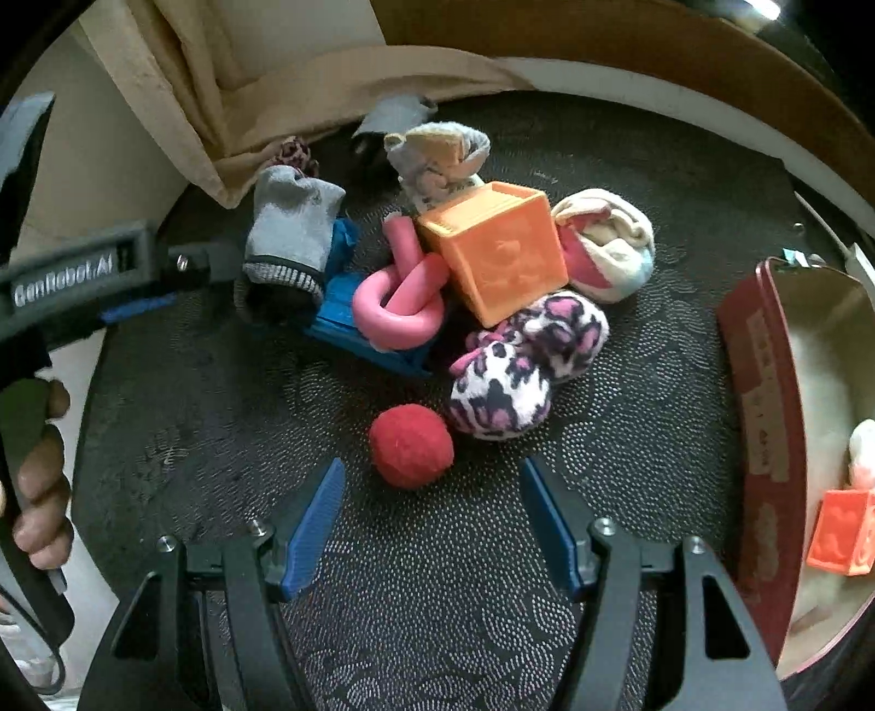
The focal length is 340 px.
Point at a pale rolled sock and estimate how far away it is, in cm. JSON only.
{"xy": [606, 246], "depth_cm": 15.1}
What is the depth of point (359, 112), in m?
0.277
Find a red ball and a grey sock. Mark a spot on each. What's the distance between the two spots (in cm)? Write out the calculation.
Red ball: at (411, 444), depth ≈ 14.4 cm
Grey sock: at (290, 230), depth ≈ 16.0 cm
Offset in the image plane ≈ 12.9 cm
Depth offset = 16.0 − 14.4 = 1.6 cm
Total distance = √(offset in the image plane² + depth offset²) = √(12.9² + 1.6²) = 13.0 cm
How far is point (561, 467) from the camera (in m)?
0.157
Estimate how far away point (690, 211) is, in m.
0.184
